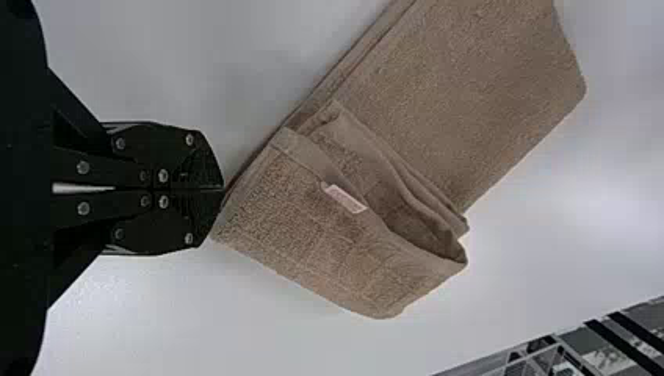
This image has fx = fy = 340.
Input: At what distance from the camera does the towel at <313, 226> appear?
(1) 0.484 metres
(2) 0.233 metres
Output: (2) 0.233 metres
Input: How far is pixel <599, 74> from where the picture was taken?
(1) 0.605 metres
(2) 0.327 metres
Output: (2) 0.327 metres
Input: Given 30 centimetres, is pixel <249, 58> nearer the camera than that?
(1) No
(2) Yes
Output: (2) Yes
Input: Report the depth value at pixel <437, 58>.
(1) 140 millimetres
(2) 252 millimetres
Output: (2) 252 millimetres
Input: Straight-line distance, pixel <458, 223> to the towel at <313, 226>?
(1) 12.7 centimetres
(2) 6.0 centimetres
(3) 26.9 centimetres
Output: (1) 12.7 centimetres
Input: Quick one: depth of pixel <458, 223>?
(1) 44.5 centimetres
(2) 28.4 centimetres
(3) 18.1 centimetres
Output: (2) 28.4 centimetres
